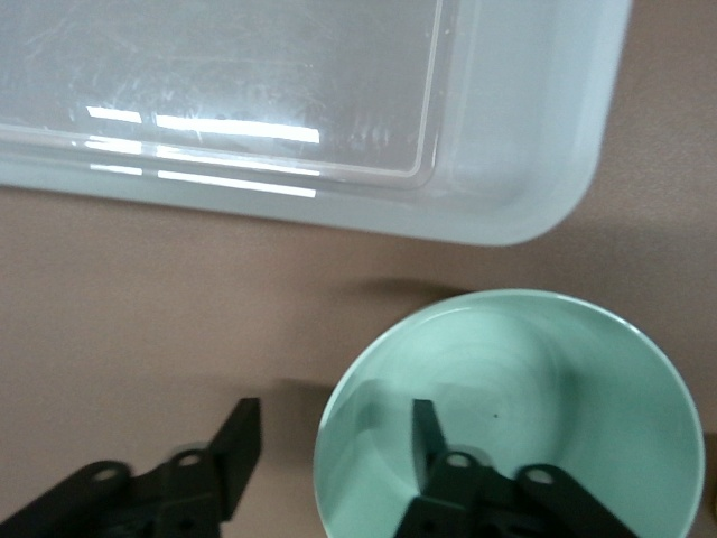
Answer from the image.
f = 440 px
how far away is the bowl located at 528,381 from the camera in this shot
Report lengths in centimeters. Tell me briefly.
The range from the camera to the bowl located at 528,381 is 17.6 centimeters.
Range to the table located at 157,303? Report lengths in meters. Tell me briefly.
Along the camera's viewing axis, the table located at 157,303 is 0.172 meters out.
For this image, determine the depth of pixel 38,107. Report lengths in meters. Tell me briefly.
The z-distance from the camera to pixel 38,107 is 0.161 meters.
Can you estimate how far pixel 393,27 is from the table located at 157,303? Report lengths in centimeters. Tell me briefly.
A straight line from the table located at 157,303 to pixel 393,27 would be 13.8 centimeters long.
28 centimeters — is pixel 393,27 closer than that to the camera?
yes
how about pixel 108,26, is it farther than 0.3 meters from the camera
no
